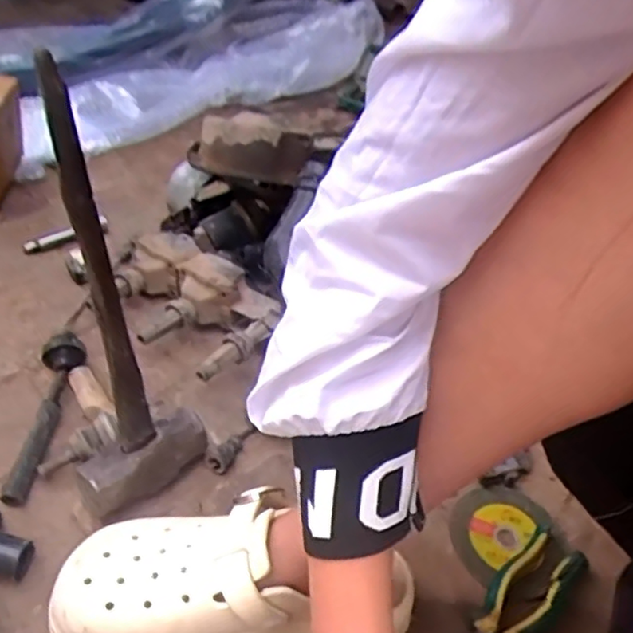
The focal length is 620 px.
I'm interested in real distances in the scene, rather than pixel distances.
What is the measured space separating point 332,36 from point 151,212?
70.3cm

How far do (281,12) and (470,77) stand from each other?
1.263 metres

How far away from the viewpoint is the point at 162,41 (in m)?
1.182

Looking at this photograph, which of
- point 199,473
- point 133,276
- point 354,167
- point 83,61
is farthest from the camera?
point 83,61

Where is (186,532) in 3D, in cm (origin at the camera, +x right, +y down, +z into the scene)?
(-9.4, 15.7, 45.1)

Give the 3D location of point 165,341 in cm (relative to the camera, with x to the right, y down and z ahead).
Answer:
(-16.2, 2.7, 66.7)

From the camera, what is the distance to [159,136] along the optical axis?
105.2cm

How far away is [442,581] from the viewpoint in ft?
1.694

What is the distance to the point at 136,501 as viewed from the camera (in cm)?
51.7

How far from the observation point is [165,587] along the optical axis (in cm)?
41.3

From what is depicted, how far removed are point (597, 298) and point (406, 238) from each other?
0.083 meters

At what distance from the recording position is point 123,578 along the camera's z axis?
420 mm

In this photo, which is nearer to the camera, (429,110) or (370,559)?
(429,110)

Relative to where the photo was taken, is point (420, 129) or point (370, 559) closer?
point (420, 129)

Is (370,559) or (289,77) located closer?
(370,559)

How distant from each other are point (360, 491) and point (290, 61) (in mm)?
1105

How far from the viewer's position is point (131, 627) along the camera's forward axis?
0.400 m

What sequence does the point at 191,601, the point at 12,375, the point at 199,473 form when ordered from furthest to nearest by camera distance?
the point at 12,375 > the point at 199,473 > the point at 191,601

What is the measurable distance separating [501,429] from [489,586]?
0.256 metres

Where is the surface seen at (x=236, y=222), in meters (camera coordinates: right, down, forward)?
(-0.098, -0.116, 0.763)

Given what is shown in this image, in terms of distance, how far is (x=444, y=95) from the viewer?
24.8cm

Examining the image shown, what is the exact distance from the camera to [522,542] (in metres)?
0.554

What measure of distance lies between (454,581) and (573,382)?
11.85 inches
